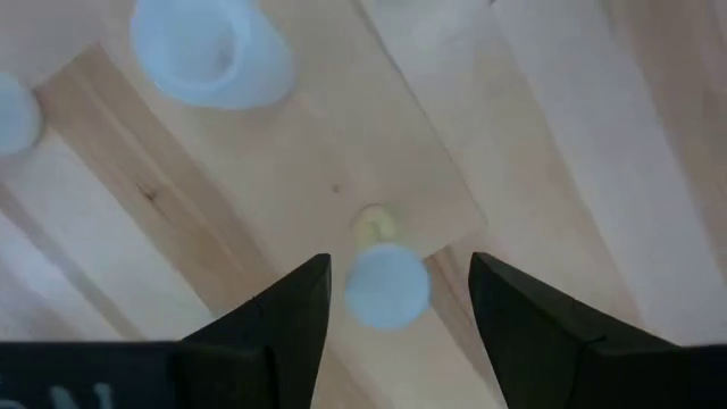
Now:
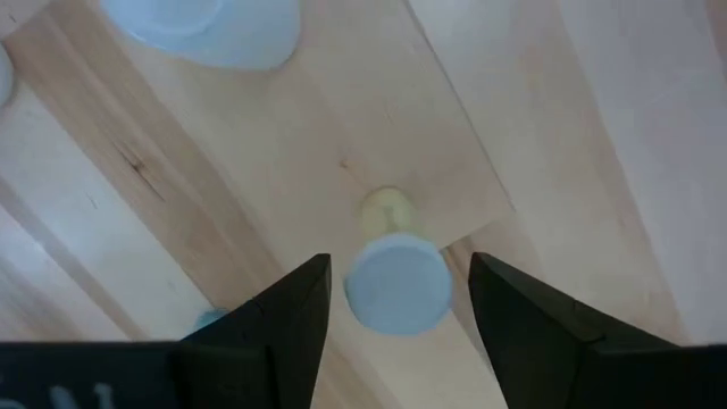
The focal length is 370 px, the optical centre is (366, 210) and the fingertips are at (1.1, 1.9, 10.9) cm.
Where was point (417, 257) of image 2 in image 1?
[401, 260]
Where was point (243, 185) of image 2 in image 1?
[247, 208]
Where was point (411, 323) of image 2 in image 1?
[397, 315]
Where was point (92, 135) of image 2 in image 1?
[111, 170]
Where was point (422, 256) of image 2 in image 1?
[405, 259]
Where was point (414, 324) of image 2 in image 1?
[399, 316]
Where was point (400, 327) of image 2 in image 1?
[387, 320]
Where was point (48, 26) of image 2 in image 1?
[74, 77]
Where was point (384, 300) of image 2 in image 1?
[374, 298]
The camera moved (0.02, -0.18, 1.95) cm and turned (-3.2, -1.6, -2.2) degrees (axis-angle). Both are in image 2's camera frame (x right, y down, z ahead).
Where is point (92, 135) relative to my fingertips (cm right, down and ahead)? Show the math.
In image 1: (111, 170)
Lens distortion: small
Without the rotation = (111, 170) rotated by (3.2, 1.6, 2.2) degrees = (126, 140)
Parallax in x = 126 - 92 = 34 px
Pixels from centre = 126 - 366 = -240 px
Depth = (focal length * move right - pixels from centre * move ahead) / parallax = (370 * 0.02 - (-240) * 1.95) / 34 = (7.4 - (-468)) / 34 = 475.4 / 34 = 14.0 cm
Right of the camera = (x - centre x) * depth / focal length = (92 - 366) * 14.0 / 370 = -10.4 cm
Down from the camera = (y - centre y) * depth / focal length = (135 - 210) * 14.0 / 370 = -2.8 cm
Offset = (right, down, depth) - fingertips = (-10.4, -2.8, 14.0) - (1.1, 1.9, 10.9) = (-11.5, -4.7, 3.1) cm
Would the fingertips close on that exact spot? no
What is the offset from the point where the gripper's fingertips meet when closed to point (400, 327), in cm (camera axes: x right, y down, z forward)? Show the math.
In image 1: (387, 320)
Lens distortion: small
Without the rotation = (387, 320) rotated by (3.2, 1.6, 2.2) degrees = (393, 299)
Parallax in y = 299 - 327 = -28 px
Pixels from centre = 299 - 210 = 89 px
Depth = (focal length * move down - pixels from centre * move ahead) / parallax = (370 * (-0.18) - 89 * 1.95) / (-28) = (-66.6 - 173.55) / (-28) = -240.15 / (-28) = 8.6 cm
Right of the camera = (x - centre x) * depth / focal length = (400 - 366) * 8.6 / 370 = 0.8 cm
Down from the camera = (y - centre y) * depth / focal length = (327 - 210) * 8.6 / 370 = 2.7 cm
Offset = (right, down, depth) - fingertips = (0.8, 2.7, 8.6) - (1.1, 1.9, 10.9) = (-0.3, 0.8, -2.3) cm
Would the fingertips close on that exact spot? yes
